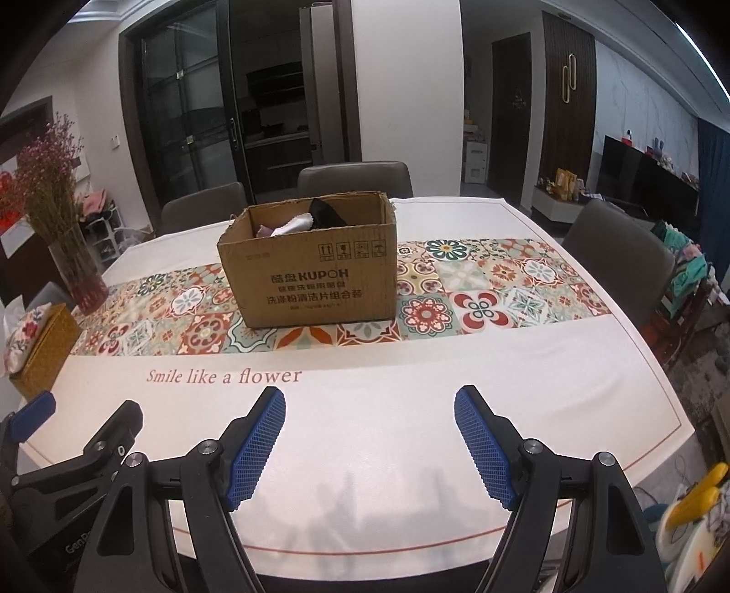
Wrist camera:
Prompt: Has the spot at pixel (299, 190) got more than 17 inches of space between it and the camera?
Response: Yep

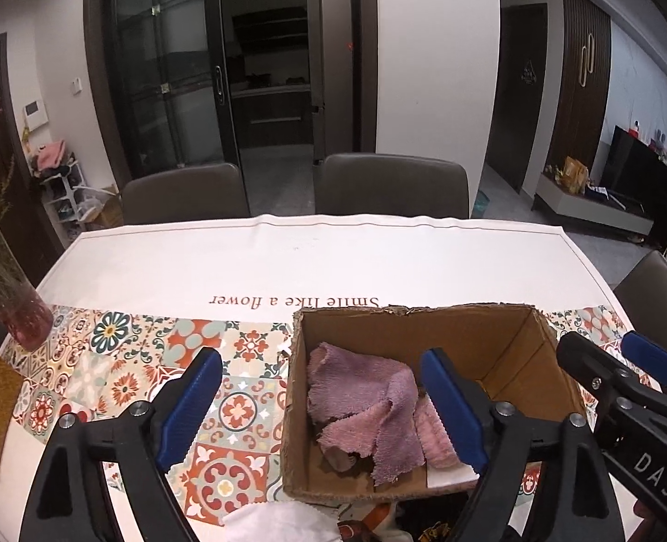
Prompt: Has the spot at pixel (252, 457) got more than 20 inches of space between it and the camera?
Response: Nope

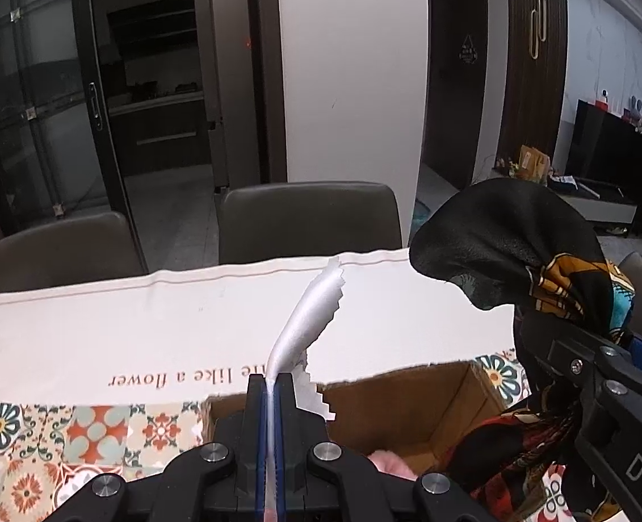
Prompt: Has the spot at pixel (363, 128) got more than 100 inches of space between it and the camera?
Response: Nope

